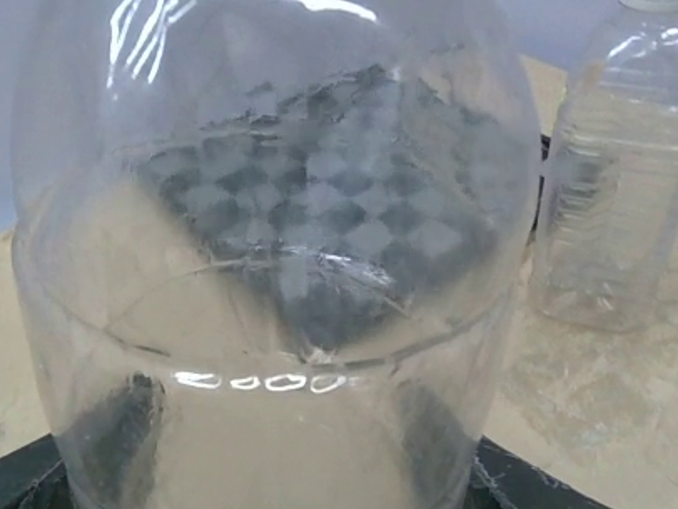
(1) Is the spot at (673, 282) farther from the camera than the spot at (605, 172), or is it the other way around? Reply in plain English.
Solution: The spot at (673, 282) is the more distant one.
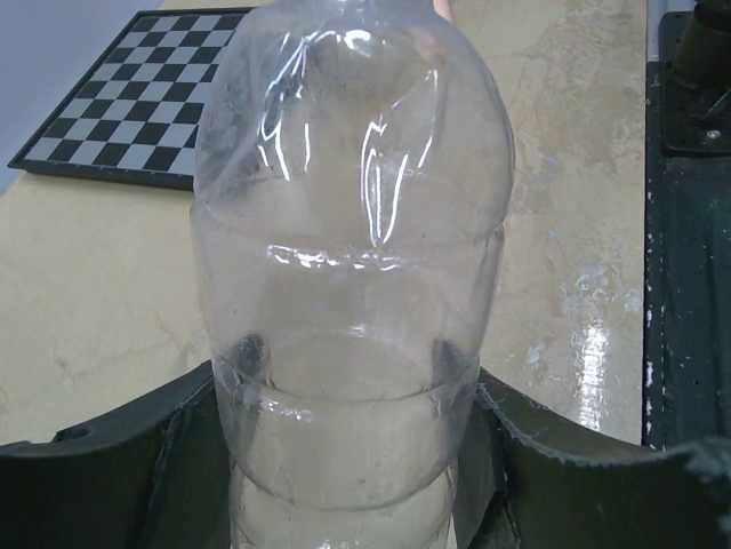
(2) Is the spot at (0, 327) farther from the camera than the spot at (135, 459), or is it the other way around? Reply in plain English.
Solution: The spot at (0, 327) is the more distant one.
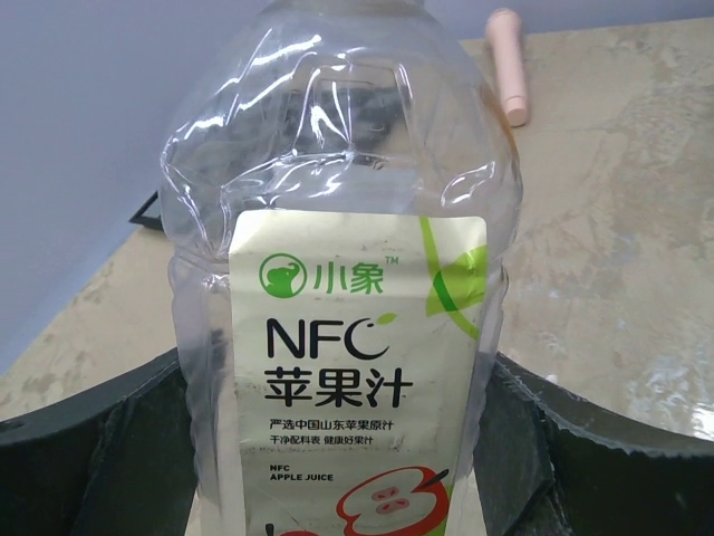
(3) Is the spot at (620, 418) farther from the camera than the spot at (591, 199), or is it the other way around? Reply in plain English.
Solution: The spot at (591, 199) is the more distant one.
